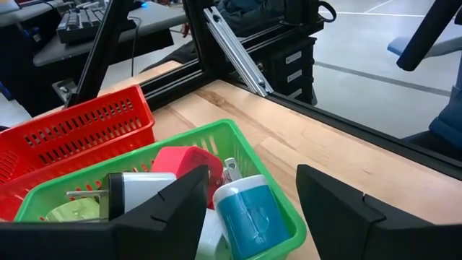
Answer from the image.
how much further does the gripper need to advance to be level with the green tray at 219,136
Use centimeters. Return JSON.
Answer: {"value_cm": 7.1}
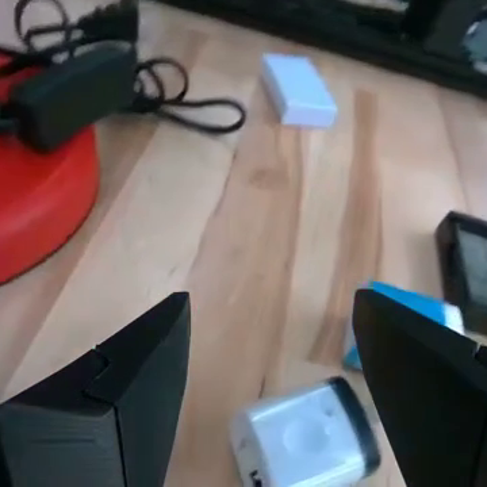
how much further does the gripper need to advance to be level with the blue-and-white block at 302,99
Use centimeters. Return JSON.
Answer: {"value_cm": 18.6}
